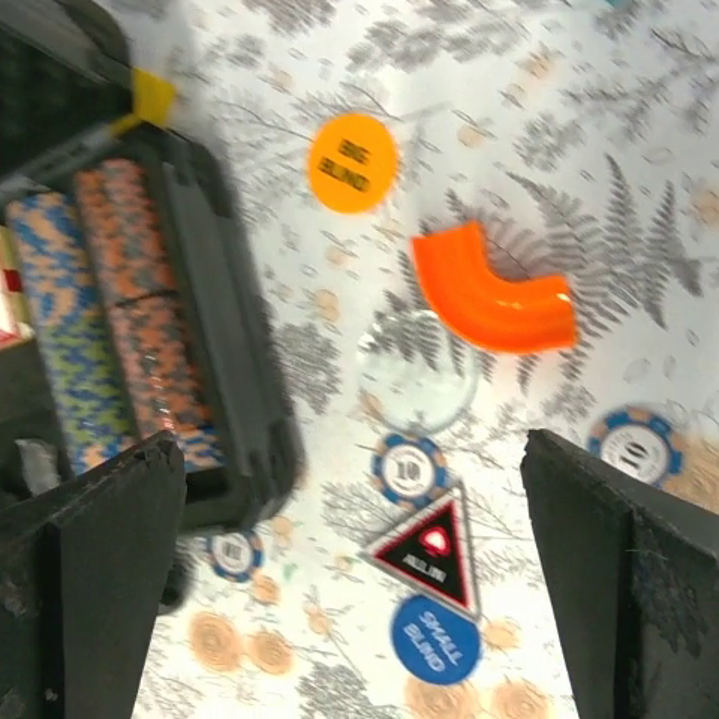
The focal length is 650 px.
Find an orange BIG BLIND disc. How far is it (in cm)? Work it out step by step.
Position in the image: (352, 164)
Endpoints: (352, 114), (352, 213)
Size in the image = 213 - 114 = 99 px
Physical size ≈ 4.9 cm
Depth = focal length × physical size / size in the image = 650 × 4.9 / 99 = 32.2 cm
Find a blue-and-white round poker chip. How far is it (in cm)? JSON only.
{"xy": [629, 435], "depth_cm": 29.0}
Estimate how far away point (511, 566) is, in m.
0.320
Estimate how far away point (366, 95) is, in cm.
32.1
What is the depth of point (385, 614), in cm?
35.2
